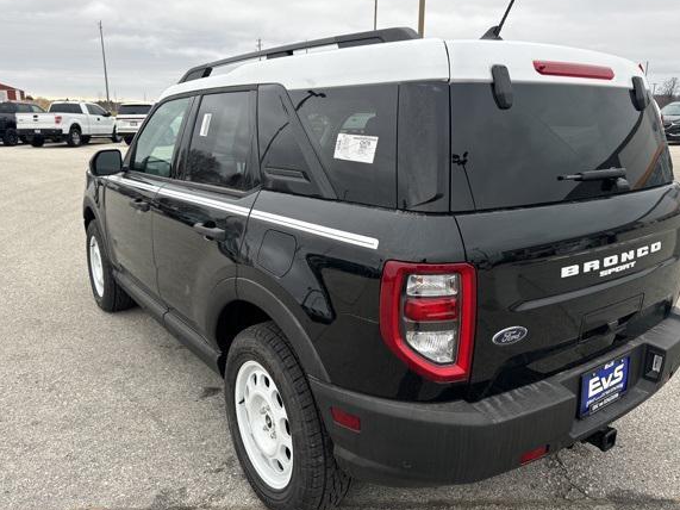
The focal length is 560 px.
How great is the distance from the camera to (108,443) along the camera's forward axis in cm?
287

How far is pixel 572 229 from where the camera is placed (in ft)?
6.25

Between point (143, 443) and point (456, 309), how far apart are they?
6.37ft

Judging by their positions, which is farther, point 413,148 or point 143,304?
point 143,304

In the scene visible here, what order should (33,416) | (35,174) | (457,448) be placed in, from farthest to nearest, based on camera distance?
(35,174), (33,416), (457,448)

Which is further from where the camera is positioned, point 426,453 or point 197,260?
point 197,260

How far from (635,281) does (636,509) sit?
100cm

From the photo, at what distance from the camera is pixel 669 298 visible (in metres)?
2.49

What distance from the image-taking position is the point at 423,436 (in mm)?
1768

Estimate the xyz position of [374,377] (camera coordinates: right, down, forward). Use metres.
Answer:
(0.11, 0.40, 1.83)

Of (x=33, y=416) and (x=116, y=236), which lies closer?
(x=33, y=416)

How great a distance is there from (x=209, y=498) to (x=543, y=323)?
1.62 meters

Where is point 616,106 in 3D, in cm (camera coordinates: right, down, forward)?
(112, -60, 227)

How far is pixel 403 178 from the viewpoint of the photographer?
5.90 ft

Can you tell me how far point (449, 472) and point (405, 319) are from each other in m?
0.52

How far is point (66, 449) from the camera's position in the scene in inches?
111

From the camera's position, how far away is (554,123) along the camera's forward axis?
200cm

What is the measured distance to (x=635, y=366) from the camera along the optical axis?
7.45 ft

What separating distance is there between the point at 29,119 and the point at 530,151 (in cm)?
2336

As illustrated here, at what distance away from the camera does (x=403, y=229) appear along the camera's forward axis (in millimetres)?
1735

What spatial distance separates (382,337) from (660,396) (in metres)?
2.35

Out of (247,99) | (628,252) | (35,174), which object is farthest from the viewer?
(35,174)

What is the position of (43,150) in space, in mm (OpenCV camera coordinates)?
(-11158, -3923, 21096)
